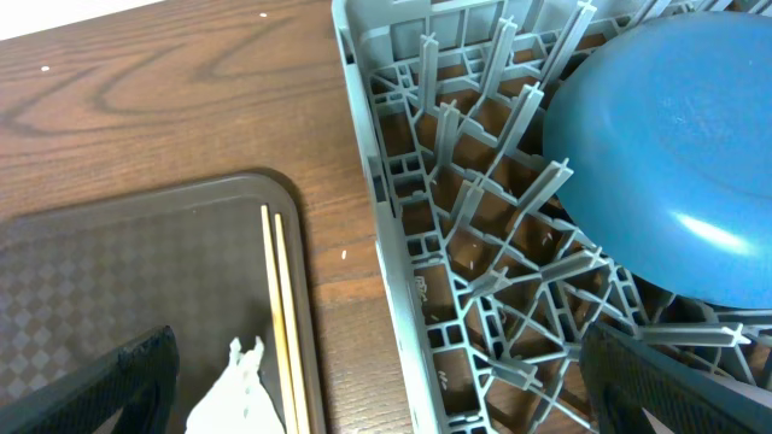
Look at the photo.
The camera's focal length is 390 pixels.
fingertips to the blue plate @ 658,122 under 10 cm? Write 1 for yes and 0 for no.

0

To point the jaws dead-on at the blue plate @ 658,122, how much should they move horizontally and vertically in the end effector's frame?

right 15.5 cm; up 2.8 cm

